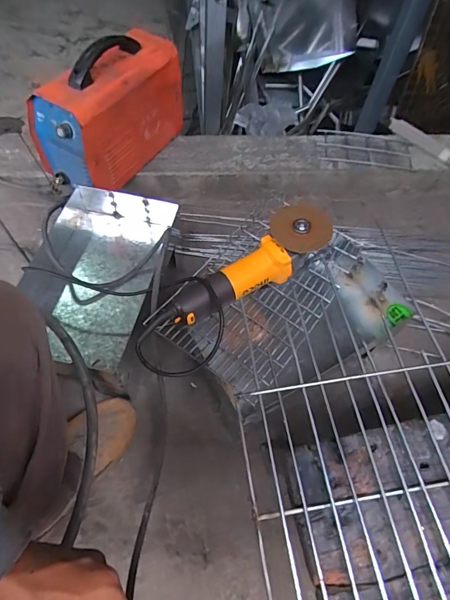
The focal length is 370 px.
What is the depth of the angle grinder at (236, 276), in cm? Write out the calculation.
Edges: (180, 325), (322, 209)
Physical size ≈ 29.2 cm
Apparent size = √((322 - 180)² + (325 - 209)²) = 183 px
Distance from the camera = focal length · physical size / apparent size = 370 · 29.2 / 183 = 59.0 cm
